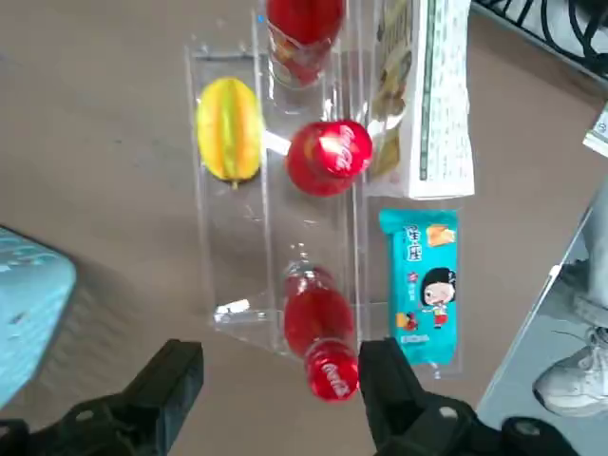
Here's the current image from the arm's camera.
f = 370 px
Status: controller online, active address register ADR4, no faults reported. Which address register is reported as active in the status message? ADR4
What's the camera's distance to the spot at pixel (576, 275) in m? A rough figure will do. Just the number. 0.69
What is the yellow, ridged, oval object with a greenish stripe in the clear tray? It appears to be a star fruit, or a model of one.
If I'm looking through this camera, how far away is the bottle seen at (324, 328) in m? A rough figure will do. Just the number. 0.23
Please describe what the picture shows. A two-fingered black gripper is positioned above a brown surface holding clear plastic trays with red bottles, a yellow ridged fruit and packaged snacks, with a person's shoe visible at the right.
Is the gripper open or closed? The gripper is open.
